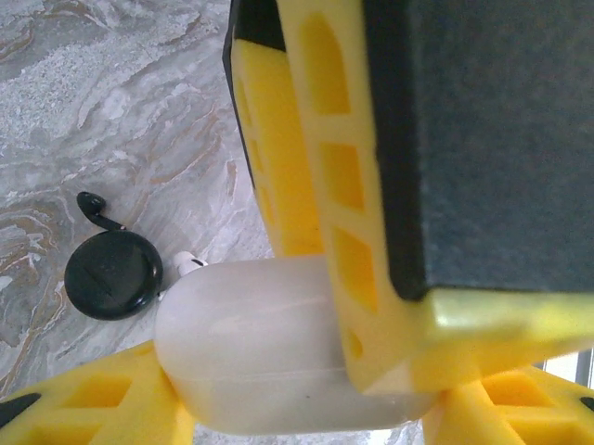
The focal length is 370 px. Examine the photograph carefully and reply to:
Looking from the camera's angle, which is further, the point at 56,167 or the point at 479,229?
the point at 56,167

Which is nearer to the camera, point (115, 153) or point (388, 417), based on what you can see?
point (388, 417)

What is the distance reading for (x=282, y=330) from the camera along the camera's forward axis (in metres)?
0.060

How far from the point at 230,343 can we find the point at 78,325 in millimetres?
187

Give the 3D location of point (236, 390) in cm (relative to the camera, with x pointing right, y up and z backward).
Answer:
(-1.0, -2.8, -6.0)

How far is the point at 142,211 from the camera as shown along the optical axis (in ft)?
0.738

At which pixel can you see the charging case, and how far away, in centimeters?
(269, 352), 5.9 centimeters

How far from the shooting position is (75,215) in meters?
0.220

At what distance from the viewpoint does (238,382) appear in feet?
0.196

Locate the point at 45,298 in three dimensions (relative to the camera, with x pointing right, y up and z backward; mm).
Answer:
(-143, -43, -206)

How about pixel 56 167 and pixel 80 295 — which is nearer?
pixel 80 295

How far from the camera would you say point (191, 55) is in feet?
0.842

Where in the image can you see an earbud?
(188, 262)

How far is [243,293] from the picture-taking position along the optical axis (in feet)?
0.209

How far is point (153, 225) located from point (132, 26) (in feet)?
0.490

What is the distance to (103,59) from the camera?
249 millimetres

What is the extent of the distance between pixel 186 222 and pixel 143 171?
44 millimetres

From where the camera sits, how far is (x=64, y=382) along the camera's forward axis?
6.4 cm
